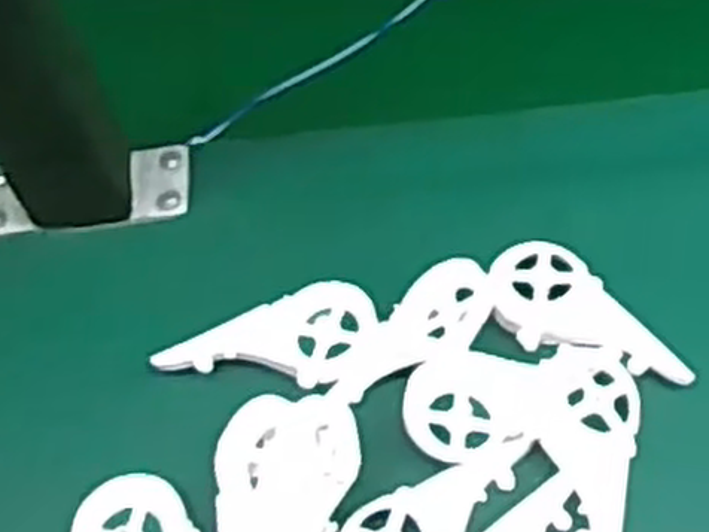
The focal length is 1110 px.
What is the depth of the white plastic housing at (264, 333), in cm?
47.9
